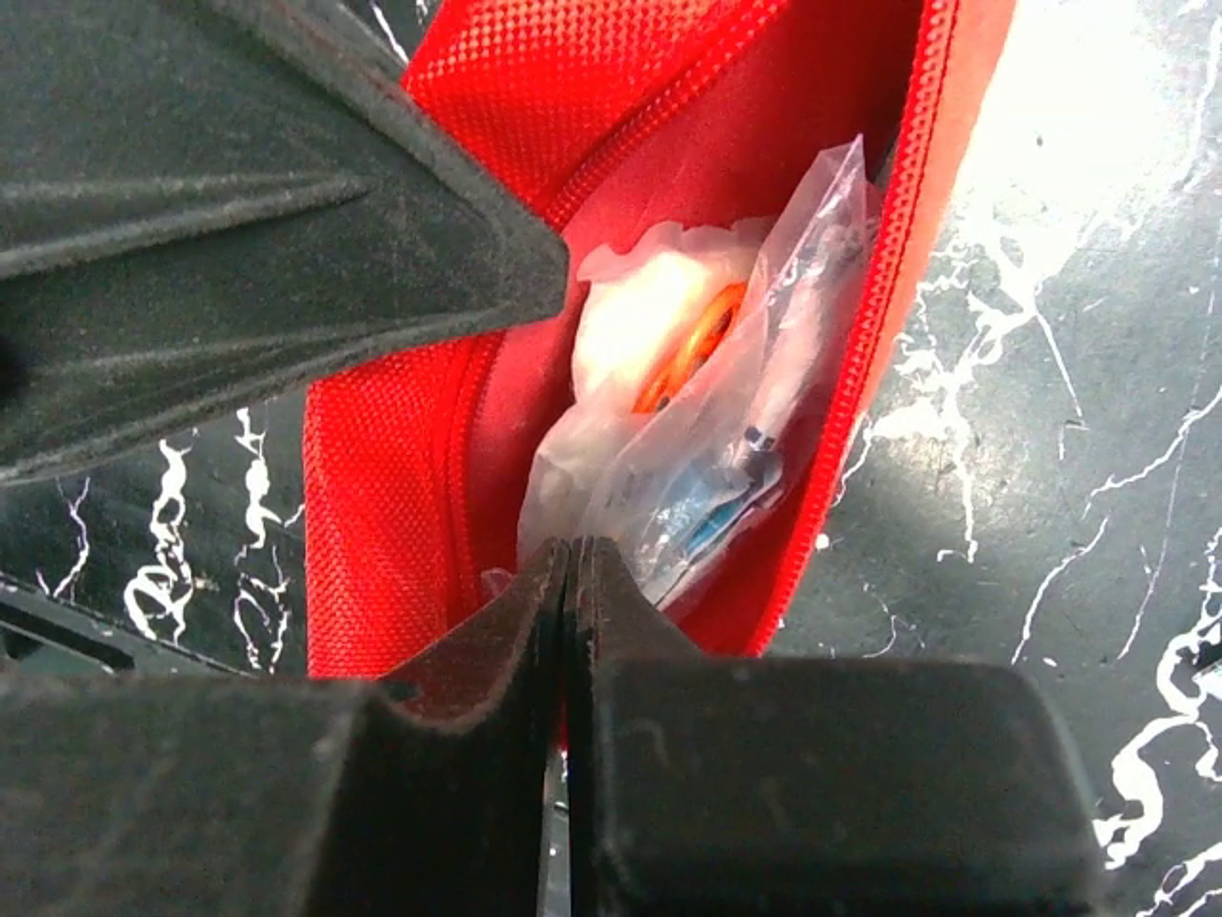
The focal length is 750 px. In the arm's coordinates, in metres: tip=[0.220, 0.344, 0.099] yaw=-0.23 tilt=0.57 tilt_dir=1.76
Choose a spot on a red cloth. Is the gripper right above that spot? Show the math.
Red cloth: at (520, 81)
Where the gripper would land: (647, 424)
Gap right in the picture ≈ 0.003 m
Gap up in the picture ≈ 0.081 m
Picture right, in the arm's axes = (cos(yaw), sin(yaw)) = (cos(-0.23), sin(-0.23)) = (0.974, -0.228)
Picture up, in the arm's axes = (-sin(yaw), cos(yaw)) = (0.228, 0.974)
Move = gap right · picture right + gap up · picture up = 0.003 · (0.974, -0.228) + 0.081 · (0.228, 0.974) = (0.021, 0.078) m
New position = tip + move = (0.220, 0.344) + (0.021, 0.078) = (0.241, 0.422) m
Length of the move = √(0.021² + 0.078²) = 0.081 m
Lined up (within 0.02 m)? 0.081 ≥ 0.02, so no
